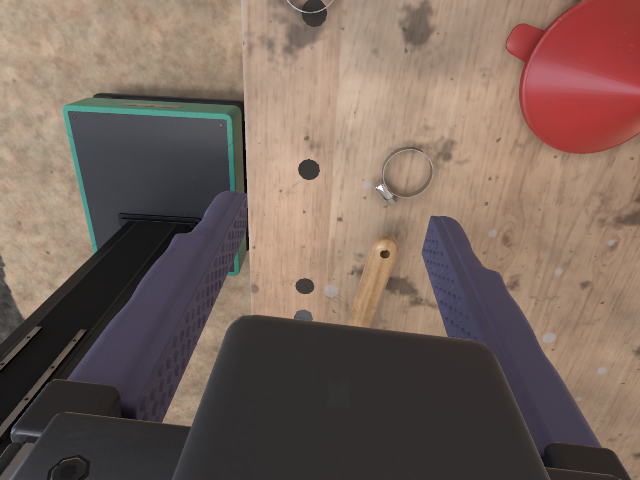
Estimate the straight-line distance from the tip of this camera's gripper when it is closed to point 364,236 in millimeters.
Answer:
238

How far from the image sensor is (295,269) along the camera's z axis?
0.42 m

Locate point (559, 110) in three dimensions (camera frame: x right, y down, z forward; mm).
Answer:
(174, -94, 317)

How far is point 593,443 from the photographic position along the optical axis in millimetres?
79

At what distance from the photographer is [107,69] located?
1.19 metres

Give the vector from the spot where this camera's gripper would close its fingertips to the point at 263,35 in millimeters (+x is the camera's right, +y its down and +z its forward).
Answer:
(-49, -148, 161)

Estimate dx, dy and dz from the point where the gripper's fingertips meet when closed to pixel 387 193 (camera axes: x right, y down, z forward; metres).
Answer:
(0.051, -0.033, 0.202)

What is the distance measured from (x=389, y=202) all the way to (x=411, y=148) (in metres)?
0.05

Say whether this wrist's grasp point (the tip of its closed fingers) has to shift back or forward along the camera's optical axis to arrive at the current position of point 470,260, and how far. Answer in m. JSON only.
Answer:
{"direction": "back", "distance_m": 0.034}

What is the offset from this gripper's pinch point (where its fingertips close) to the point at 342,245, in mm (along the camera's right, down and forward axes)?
(15, 12, 240)

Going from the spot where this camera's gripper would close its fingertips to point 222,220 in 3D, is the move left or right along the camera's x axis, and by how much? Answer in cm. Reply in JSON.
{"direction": "left", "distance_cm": 3.8}

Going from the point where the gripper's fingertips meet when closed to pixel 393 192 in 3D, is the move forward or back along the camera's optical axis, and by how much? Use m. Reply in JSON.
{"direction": "forward", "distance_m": 0.207}

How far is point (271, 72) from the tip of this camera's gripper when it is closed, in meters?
0.22

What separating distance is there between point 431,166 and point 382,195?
47 mm

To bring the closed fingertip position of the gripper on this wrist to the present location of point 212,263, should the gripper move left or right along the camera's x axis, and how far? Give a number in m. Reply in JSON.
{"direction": "left", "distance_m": 0.036}

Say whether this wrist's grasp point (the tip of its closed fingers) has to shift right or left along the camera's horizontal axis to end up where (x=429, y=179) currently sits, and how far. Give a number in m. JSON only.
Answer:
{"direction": "right", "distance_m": 0.087}

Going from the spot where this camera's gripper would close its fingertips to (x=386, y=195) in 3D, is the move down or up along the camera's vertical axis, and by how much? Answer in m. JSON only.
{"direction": "up", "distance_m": 0.031}

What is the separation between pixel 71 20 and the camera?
3.728 feet

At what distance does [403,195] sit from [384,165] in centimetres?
3.3

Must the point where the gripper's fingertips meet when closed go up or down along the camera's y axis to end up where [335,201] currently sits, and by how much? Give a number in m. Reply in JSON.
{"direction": "up", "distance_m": 0.028}
